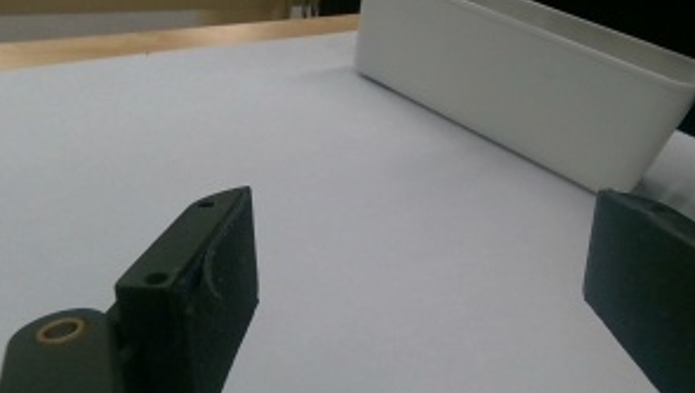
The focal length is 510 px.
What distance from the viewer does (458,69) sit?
40.6 cm

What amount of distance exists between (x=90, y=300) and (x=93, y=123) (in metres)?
0.153

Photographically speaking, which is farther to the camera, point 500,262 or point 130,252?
point 500,262

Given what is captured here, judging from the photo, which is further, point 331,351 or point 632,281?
point 331,351

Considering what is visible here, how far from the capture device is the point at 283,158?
33.3 centimetres

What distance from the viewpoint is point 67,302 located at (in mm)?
207

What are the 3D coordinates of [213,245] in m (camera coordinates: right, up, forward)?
(-0.021, -0.008, 0.081)

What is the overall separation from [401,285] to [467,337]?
0.134 ft

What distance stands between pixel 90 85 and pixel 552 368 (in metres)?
0.342

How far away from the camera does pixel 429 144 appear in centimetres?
38.9

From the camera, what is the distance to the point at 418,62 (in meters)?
0.428

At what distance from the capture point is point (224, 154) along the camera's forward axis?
0.325 m

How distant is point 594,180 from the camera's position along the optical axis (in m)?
0.365

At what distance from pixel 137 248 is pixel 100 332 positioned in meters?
0.185

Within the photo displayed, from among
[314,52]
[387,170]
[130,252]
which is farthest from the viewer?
[314,52]

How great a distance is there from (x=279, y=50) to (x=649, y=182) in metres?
0.349

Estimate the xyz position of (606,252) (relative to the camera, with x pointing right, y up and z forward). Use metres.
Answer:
(0.052, -0.011, 0.099)

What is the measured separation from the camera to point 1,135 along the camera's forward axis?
0.969 feet

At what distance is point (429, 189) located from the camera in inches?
13.17

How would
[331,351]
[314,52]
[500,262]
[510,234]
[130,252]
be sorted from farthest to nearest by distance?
[314,52] > [510,234] > [500,262] > [130,252] > [331,351]

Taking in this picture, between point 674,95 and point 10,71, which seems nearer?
point 674,95

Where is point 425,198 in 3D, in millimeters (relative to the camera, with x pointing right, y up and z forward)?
(50, -2, 324)

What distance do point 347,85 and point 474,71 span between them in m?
0.114
